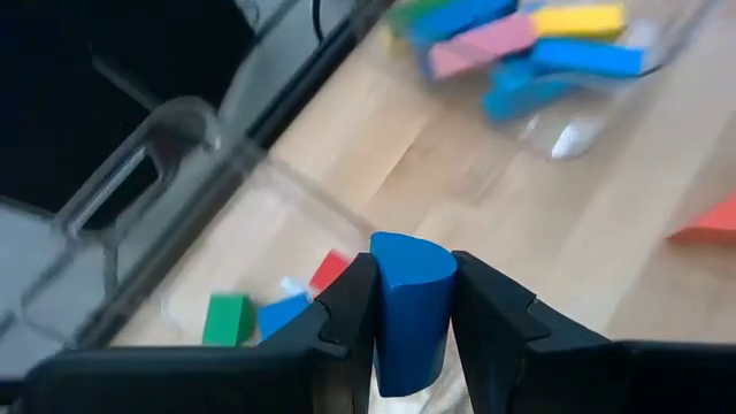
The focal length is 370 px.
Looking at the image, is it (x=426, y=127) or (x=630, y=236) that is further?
(x=426, y=127)

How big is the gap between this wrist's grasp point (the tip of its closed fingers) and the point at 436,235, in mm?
183

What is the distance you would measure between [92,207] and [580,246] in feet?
1.148

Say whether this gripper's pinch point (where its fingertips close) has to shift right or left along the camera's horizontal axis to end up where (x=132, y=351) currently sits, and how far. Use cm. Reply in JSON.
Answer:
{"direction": "left", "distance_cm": 3.4}

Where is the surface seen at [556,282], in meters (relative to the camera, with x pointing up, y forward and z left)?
(-0.050, 0.257, -0.128)

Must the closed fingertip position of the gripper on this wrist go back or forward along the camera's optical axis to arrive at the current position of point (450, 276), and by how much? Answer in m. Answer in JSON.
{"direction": "back", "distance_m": 0.021}

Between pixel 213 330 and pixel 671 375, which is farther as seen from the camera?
pixel 213 330

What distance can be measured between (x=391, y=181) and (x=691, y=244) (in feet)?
0.699

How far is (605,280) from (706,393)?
251 mm

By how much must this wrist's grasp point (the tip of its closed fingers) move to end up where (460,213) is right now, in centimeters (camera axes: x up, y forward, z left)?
(1.7, 18.1, -6.0)

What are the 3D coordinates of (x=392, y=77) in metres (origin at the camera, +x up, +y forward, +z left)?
(0.125, 0.350, -0.021)

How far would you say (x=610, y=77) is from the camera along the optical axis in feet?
0.891

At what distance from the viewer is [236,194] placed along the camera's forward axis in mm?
344

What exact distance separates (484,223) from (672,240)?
0.123m

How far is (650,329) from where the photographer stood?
235mm

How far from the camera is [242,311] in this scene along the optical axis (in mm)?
281

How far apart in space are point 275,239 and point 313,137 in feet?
0.332

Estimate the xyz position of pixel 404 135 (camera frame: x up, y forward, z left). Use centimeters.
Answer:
(6.6, 32.6, -2.9)

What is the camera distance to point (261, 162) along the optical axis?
0.351 meters

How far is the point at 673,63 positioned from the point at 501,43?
0.466 ft

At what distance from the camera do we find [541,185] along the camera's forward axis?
283 mm

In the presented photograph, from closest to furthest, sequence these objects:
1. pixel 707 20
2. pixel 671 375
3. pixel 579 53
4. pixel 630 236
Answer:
pixel 671 375, pixel 630 236, pixel 579 53, pixel 707 20

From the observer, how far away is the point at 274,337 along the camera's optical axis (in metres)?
0.063

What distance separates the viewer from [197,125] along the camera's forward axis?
0.284m

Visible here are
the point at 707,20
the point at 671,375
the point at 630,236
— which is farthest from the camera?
the point at 707,20

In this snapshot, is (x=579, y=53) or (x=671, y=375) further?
(x=579, y=53)

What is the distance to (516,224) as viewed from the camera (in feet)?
0.909
